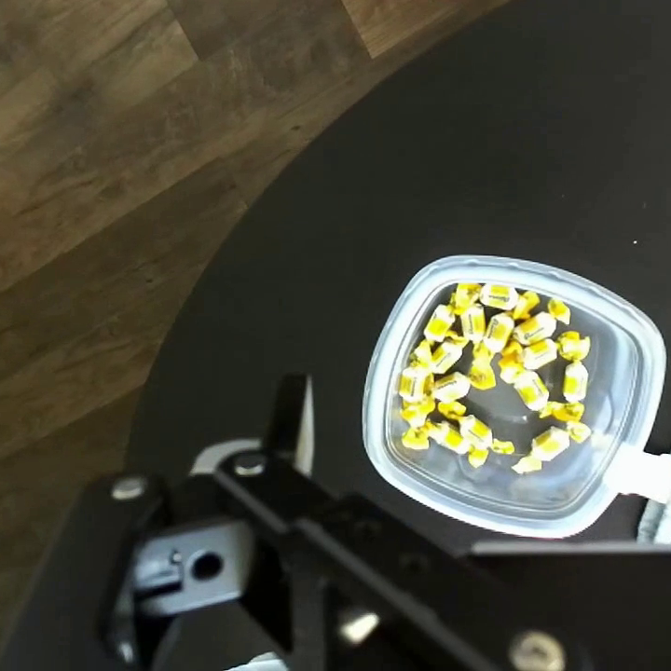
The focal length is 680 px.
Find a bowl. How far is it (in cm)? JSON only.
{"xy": [380, 387], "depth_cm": 43.7}
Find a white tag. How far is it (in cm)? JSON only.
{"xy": [647, 474], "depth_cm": 46.9}
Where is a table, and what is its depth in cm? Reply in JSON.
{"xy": [256, 308], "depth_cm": 50.1}
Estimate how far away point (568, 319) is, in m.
0.444
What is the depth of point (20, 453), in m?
1.548
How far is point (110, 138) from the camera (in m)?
1.300
